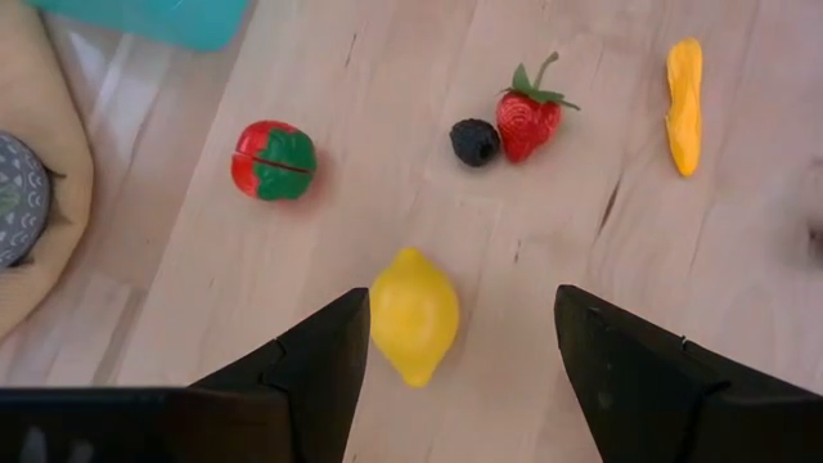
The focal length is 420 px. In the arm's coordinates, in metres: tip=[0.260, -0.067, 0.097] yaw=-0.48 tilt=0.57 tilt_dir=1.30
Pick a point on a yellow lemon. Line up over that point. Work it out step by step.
Yellow lemon: at (412, 315)
Where the gripper would land: (463, 315)
Error right in the picture ≈ -0.022 m
Error up in the picture ≈ 0.000 m
Picture right, in the arm's axes = (cos(yaw), sin(yaw)) = (cos(-0.48), sin(-0.48)) = (0.887, -0.462)
Picture up, in the arm's axes = (-sin(yaw), cos(yaw)) = (0.462, 0.887)
Move = error right × picture right + error up × picture up = -0.022 × (0.887, -0.462) + 0.000 × (0.462, 0.887) = (-0.020, 0.010) m
Goal = tip + move = (0.260, -0.067) + (-0.020, 0.010) = (0.240, -0.057) m
Length of the move = √((-0.020)² + 0.010²) = 0.022 m
Lined up to begin with (within 0.02 m)? 0.022 ≥ 0.02, so no
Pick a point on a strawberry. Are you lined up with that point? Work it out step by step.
Strawberry: at (527, 113)
Where the gripper would land: (463, 315)
Error right in the picture ≈ 0.033 m
Error up in the picture ≈ 0.095 m
Picture right, in the arm's axes = (cos(yaw), sin(yaw)) = (cos(-0.48), sin(-0.48)) = (0.887, -0.462)
Picture up, in the arm's axes = (-sin(yaw), cos(yaw)) = (0.462, 0.887)
Move = error right × picture right + error up × picture up = 0.033 × (0.887, -0.462) + 0.095 × (0.462, 0.887) = (0.073, 0.069) m
Goal = tip + move = (0.260, -0.067) + (0.073, 0.069) = (0.333, 0.002) m
Length of the move = √(0.073² + 0.069²) = 0.100 m
Lined up (within 0.02 m)? 0.100 ≥ 0.02, so no
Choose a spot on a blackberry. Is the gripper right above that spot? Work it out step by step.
Blackberry: at (475, 143)
Where the gripper would land: (463, 315)
Error right in the picture ≈ 0.007 m
Error up in the picture ≈ 0.086 m
Picture right, in the arm's axes = (cos(yaw), sin(yaw)) = (cos(-0.48), sin(-0.48)) = (0.887, -0.462)
Picture up, in the arm's axes = (-sin(yaw), cos(yaw)) = (0.462, 0.887)
Move = error right × picture right + error up × picture up = 0.007 × (0.887, -0.462) + 0.086 × (0.462, 0.887) = (0.046, 0.073) m
Goal = tip + move = (0.260, -0.067) + (0.046, 0.073) = (0.306, 0.006) m
Length of the move = √(0.046² + 0.073²) = 0.086 m
Lined up (within 0.02 m)? 0.086 ≥ 0.02, so no
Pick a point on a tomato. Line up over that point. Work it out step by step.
Tomato: at (273, 160)
Where the gripper would land: (463, 315)
Error right in the picture ≈ -0.091 m
Error up in the picture ≈ 0.075 m
Picture right, in the arm's axes = (cos(yaw), sin(yaw)) = (cos(-0.48), sin(-0.48)) = (0.887, -0.462)
Picture up, in the arm's axes = (-sin(yaw), cos(yaw)) = (0.462, 0.887)
Move = error right × picture right + error up × picture up = -0.091 × (0.887, -0.462) + 0.075 × (0.462, 0.887) = (-0.046, 0.109) m
Goal = tip + move = (0.260, -0.067) + (-0.046, 0.109) = (0.214, 0.042) m
Length of the move = √((-0.046)² + 0.109²) = 0.118 m
Lined up to begin with (within 0.02 m)? 0.118 ≥ 0.02, so no
